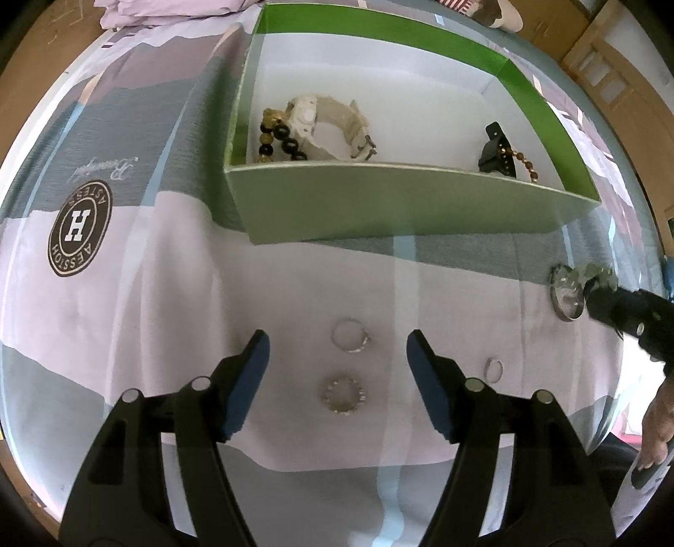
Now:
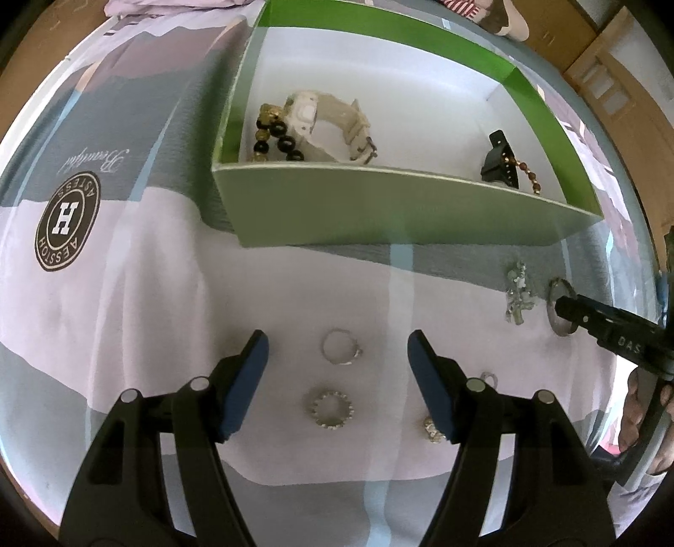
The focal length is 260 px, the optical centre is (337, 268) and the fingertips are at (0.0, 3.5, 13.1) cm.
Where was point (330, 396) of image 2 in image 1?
[342, 382]
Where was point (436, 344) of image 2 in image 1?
[439, 338]
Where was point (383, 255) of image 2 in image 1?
[387, 247]
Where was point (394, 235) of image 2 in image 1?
[397, 227]
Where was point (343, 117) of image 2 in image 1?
[342, 118]
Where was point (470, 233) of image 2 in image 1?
[470, 223]
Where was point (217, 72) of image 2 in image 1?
[220, 80]
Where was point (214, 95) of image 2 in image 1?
[218, 102]
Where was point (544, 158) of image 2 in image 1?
[541, 147]
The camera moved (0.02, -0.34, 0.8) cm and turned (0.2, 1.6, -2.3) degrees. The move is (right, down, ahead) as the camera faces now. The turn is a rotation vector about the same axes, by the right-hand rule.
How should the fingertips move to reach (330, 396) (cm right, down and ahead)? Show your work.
In image 1: (342, 382)
Lens distortion: too large to triangulate
Depth by eye ~ 12.2 cm
Right of the camera ~ -0.4 cm
Down from the camera ~ 6.6 cm
Offset = (right, down, depth) - fingertips = (-0.4, 6.6, 12.2) - (0.0, 3.5, 13.1) = (-0.4, 3.1, -0.9) cm
If I closed now, would that point be between the fingertips? no
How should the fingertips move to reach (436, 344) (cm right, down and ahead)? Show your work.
In image 1: (439, 338)
Lens distortion: small
With the camera's turn undone = (439, 338) rotated by (-0.2, -1.6, 2.3) degrees = (428, 342)
Disparity in x = 428 - 436 = -8 px, too small to triangulate
Depth by eye ~ 14.1 cm
Right of the camera ~ 5.9 cm
Down from the camera ~ 4.5 cm
Offset = (right, down, depth) - fingertips = (5.9, 4.5, 14.1) - (0.0, 3.5, 13.1) = (5.9, 1.0, 1.0) cm
If I closed now, would that point be between the fingertips? no
